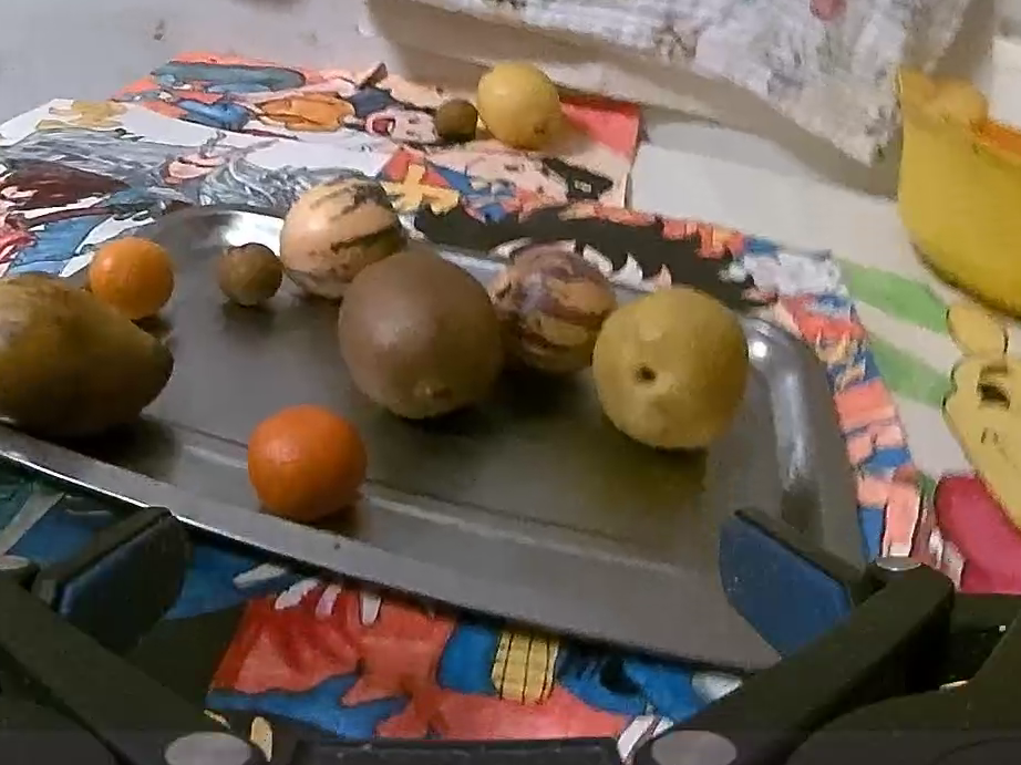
Flicking between left and right images of a stereo camera here, which would appear to jump less: the yellow fruit near (519,100) or the brown round fruit near (421,344)?
Answer: The yellow fruit
At a constant speed, which of the yellow fruit near (519,100) or the brown round fruit near (421,344) would the camera reach sooner if heading straight for it?
Answer: The brown round fruit
